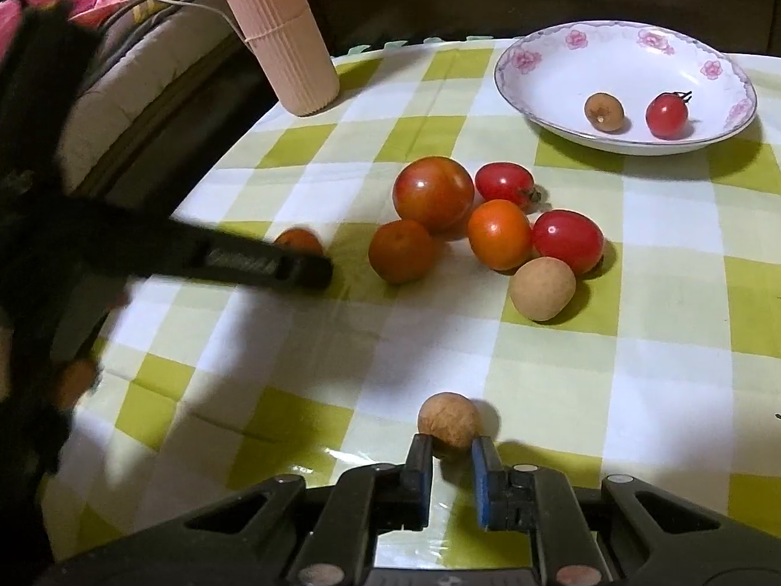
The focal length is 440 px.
Query: Which way do you tap the ribbed pink cylinder near 275,25, left or right in this view, to close the gap between it and the tan longan?
Result: right
Query: If the photo were cut vertically halfway between the ribbed pink cylinder near 275,25 and the tan longan, would the ribbed pink cylinder near 275,25 be on the left or right piece?
Result: left
Query: Sweeping your gaze up the frame from its lower edge, which would you notice first, the tan longan or the ribbed pink cylinder near 275,25?
Result: the tan longan
Query: Does the right side of the frame lie nearer to the floral-rimmed plate near 734,72 than the left side does?
Result: yes
Query: Would turning the camera left reduce the error in centring the floral-rimmed plate near 734,72?
Result: no
